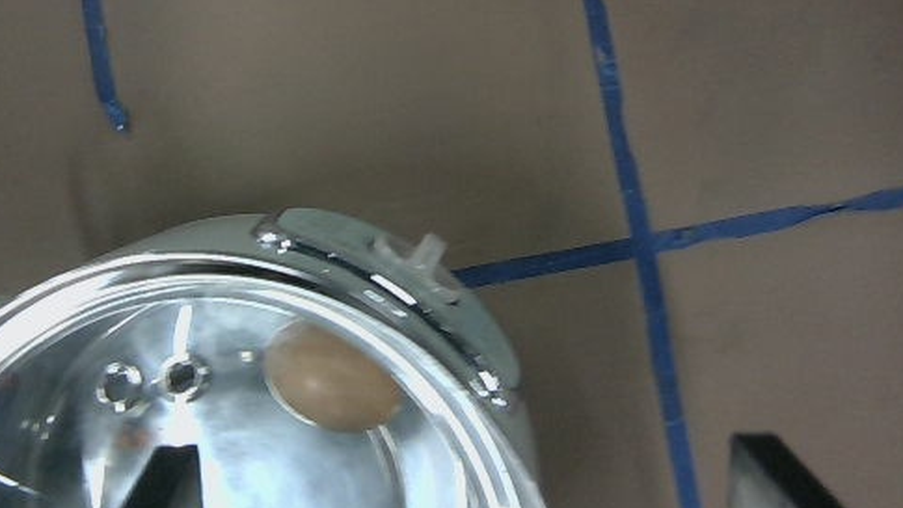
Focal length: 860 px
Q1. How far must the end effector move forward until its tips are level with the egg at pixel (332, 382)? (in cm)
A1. 17.5

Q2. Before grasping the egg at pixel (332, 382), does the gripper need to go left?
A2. Yes

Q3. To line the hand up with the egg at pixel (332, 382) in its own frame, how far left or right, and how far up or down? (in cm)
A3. 3.7 to the left, 5.1 down

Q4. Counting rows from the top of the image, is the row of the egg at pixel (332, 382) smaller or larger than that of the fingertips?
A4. Smaller

